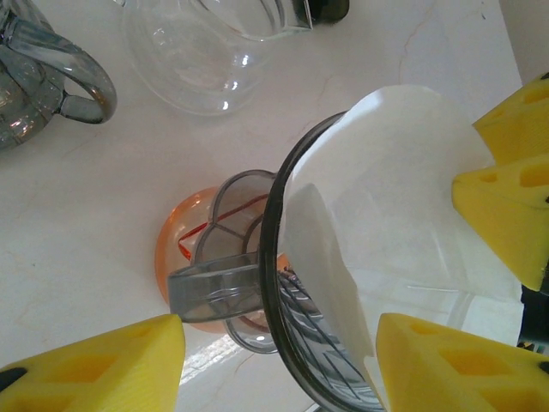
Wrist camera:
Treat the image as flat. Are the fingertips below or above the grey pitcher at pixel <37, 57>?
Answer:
Below
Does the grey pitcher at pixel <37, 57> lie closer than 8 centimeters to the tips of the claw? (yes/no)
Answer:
No
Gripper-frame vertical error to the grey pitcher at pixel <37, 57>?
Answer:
6.7 centimeters up
